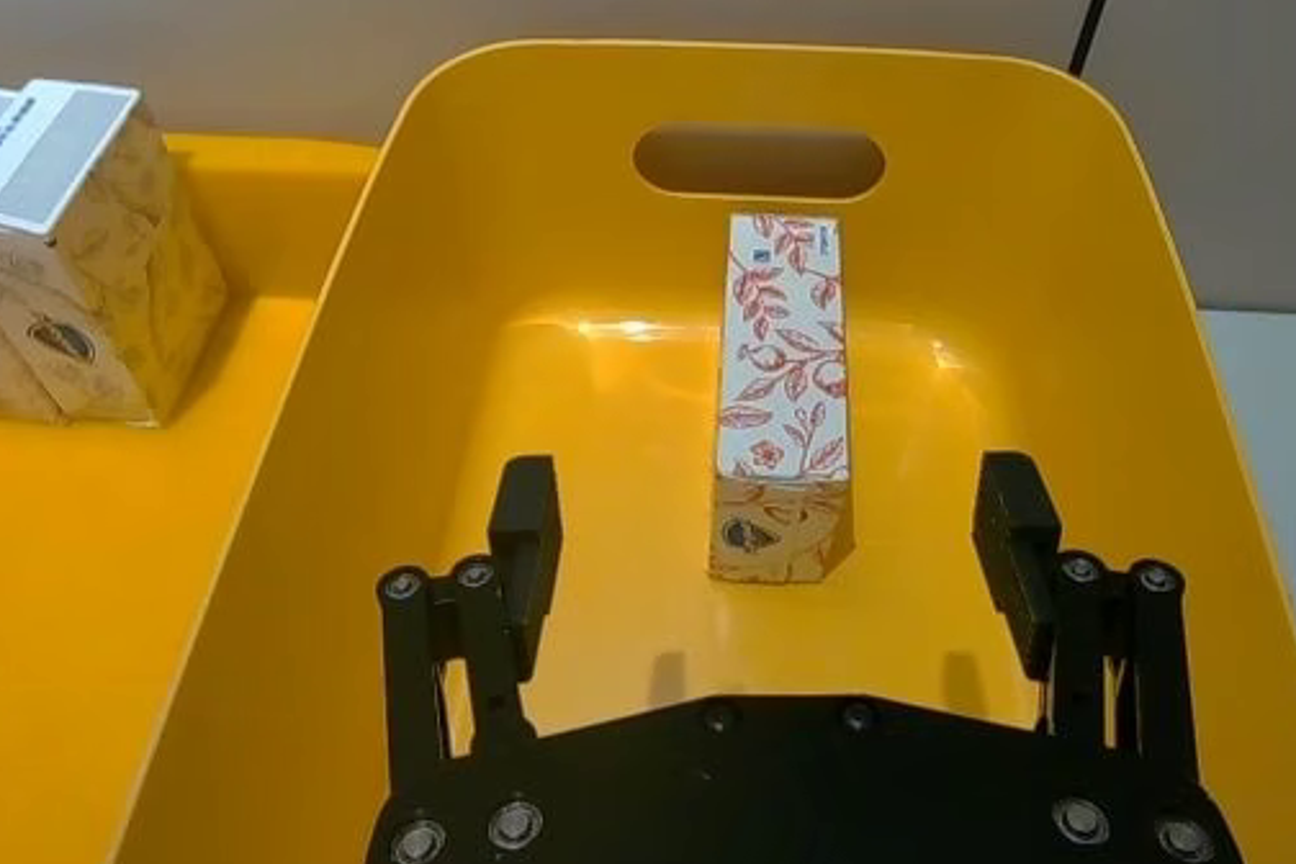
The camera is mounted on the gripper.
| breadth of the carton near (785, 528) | 3.5 cm. |
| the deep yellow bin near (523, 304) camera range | 37.0 cm. |
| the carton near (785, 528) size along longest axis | 11.3 cm. |
